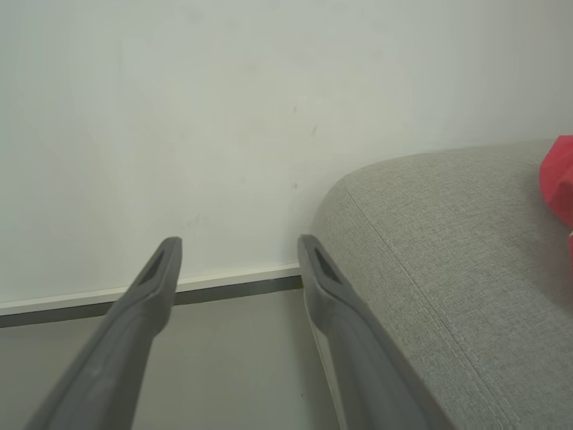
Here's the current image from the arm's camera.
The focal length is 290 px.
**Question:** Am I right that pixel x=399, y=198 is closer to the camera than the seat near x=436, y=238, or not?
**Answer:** nope

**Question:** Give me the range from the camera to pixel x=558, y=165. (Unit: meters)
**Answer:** The depth is 0.227 m.

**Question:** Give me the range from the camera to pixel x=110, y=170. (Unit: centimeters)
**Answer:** Approximately 41.2 cm.

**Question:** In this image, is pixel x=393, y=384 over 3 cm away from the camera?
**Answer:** yep

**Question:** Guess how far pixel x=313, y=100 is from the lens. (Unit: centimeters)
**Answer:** Roughly 42.1 cm from the viewpoint.

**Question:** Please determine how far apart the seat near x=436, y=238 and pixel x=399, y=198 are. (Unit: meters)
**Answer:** My estimate is 0.063 m.

